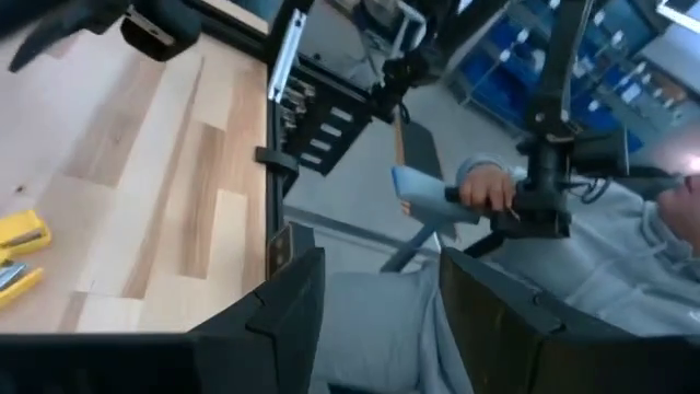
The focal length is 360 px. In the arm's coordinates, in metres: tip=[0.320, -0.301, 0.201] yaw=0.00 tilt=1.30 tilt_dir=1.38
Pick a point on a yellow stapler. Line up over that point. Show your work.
Yellow stapler: at (25, 234)
Spot straight below the gripper: below the image
Gap right in the image ≈ -0.144 m
Gap up in the image ≈ 0.094 m
Image right, in the arm's axes = (cos(yaw), sin(yaw)) = (cos(0.00), sin(0.00)) = (1.000, 0.000)
Image up, in the arm's axes = (-sin(yaw), cos(yaw)) = (0.000, 1.000)
Move = gap right * image right + gap up * image up = -0.144 * (1.000, 0.000) + 0.094 * (0.000, 1.000) = (-0.144, 0.094) m
Target = tip + move = (0.320, -0.301) + (-0.144, 0.094) = (0.176, -0.207) m
Distance to move = sqrt((-0.144)^2 + 0.094^2) = 0.172 m
Lined up before the move (within 0.02 m)? 0.172 >= 0.02, so no
